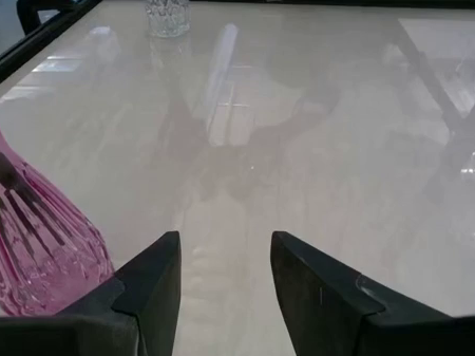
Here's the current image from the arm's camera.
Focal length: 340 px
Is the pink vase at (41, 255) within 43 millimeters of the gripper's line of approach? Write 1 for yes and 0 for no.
0
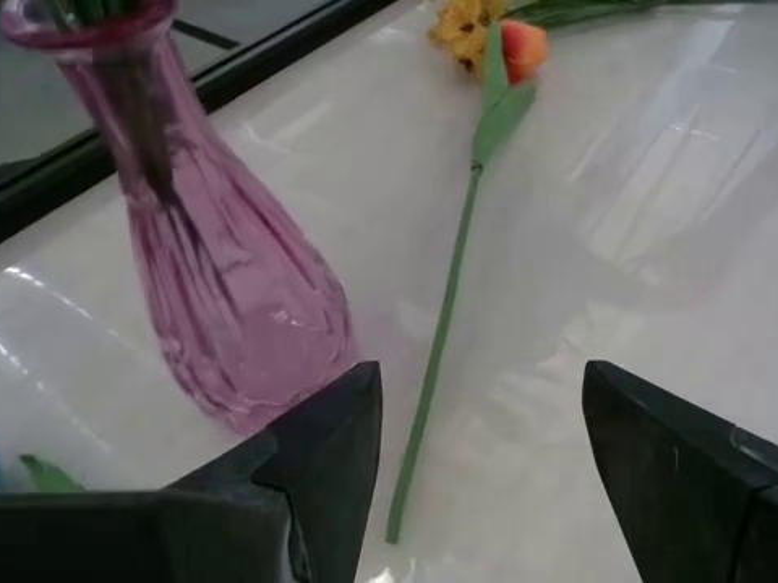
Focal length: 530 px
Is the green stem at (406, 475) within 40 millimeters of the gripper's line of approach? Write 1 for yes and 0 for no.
0
